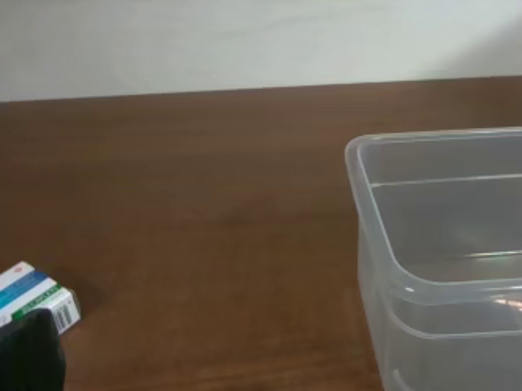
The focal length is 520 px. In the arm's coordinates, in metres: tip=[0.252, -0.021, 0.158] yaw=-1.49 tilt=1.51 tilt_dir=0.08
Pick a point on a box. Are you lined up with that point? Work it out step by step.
Box: at (22, 292)
Spot straight below the gripper: below the picture
Error right in the picture ≈ -0.171 m
Error up in the picture ≈ 0.155 m
Picture right, in the arm's axes = (cos(yaw), sin(yaw)) = (cos(-1.49), sin(-1.49)) = (0.081, -0.997)
Picture up, in the arm's axes = (-sin(yaw), cos(yaw)) = (0.997, 0.081)
Move = error right × picture right + error up × picture up = -0.171 × (0.081, -0.997) + 0.155 × (0.997, 0.081) = (0.141, 0.183) m
Target = tip + move = (0.252, -0.021) + (0.141, 0.183) = (0.393, 0.162) m
Length of the move = √(0.141² + 0.183²) = 0.231 m
Lined up (within 0.02 m)? 0.231 ≥ 0.02, so no
